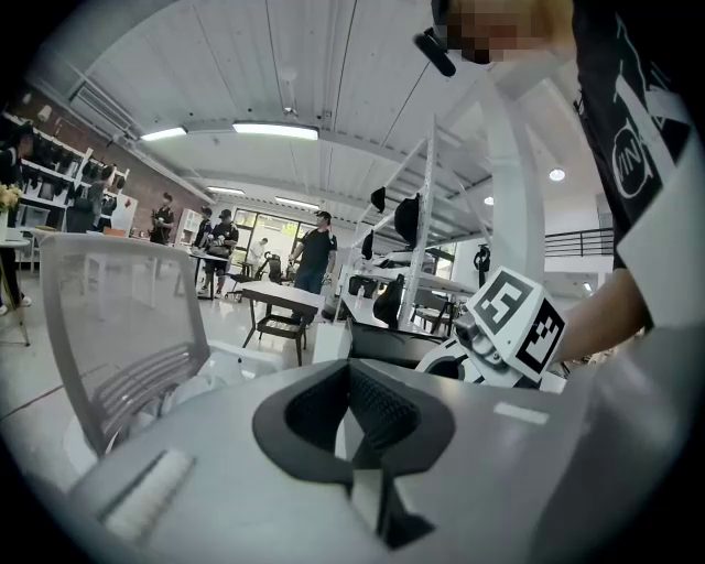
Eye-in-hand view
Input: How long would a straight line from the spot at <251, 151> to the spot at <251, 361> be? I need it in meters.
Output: 3.86
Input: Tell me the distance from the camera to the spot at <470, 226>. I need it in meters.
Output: 0.95
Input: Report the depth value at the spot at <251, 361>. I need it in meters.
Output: 0.52
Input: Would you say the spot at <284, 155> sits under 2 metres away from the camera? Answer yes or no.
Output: no
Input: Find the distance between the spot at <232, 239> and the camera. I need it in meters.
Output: 2.82
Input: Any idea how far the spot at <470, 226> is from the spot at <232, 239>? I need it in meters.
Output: 3.62
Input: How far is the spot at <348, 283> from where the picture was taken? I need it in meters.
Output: 2.87
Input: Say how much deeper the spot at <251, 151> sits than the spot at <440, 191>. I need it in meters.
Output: 1.27
